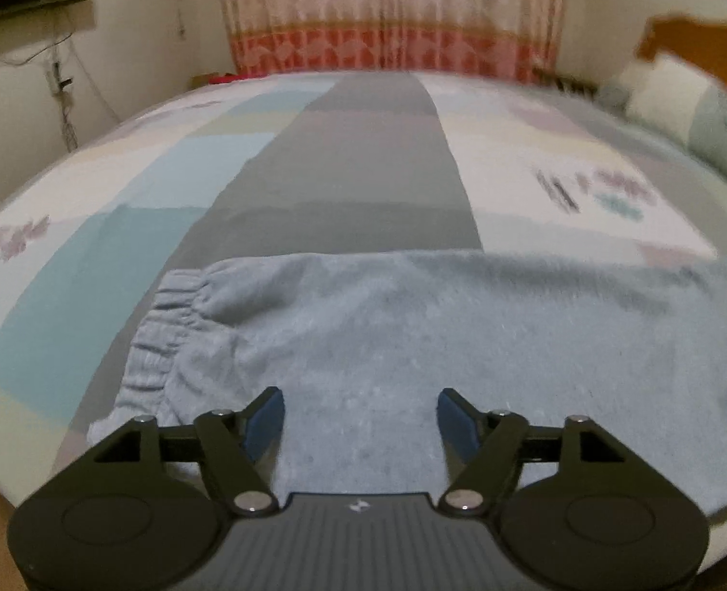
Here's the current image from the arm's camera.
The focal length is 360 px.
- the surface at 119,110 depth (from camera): 127.8 centimetres.
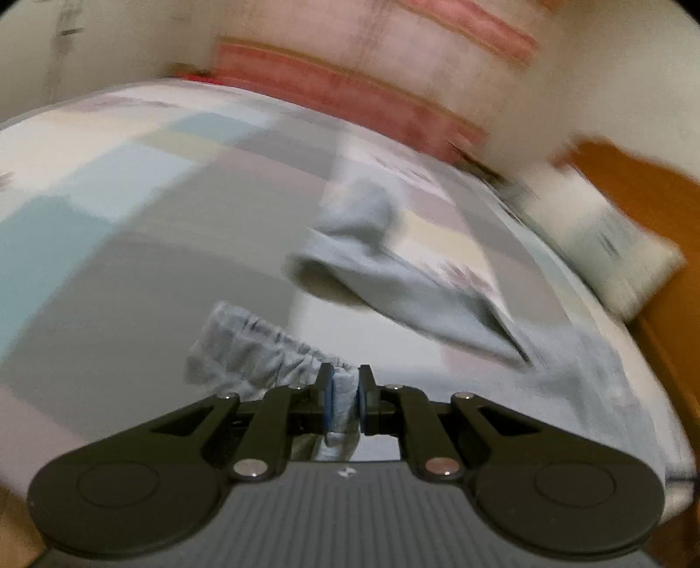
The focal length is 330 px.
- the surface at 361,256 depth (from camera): 36.9 centimetres.
